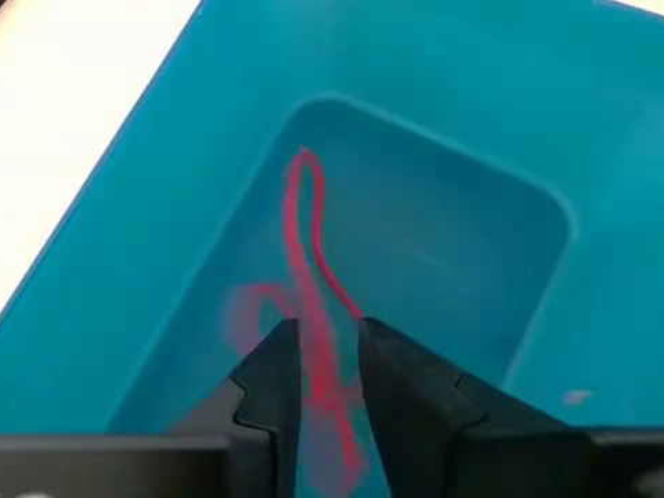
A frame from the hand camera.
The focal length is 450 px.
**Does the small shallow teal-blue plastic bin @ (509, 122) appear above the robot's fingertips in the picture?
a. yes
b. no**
a

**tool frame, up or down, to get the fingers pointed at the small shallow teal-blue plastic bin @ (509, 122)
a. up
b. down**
a

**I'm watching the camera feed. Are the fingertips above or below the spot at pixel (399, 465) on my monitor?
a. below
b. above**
b

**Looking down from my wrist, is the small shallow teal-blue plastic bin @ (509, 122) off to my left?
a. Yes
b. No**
b

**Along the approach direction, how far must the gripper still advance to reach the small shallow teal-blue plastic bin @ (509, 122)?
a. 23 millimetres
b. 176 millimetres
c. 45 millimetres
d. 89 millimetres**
c

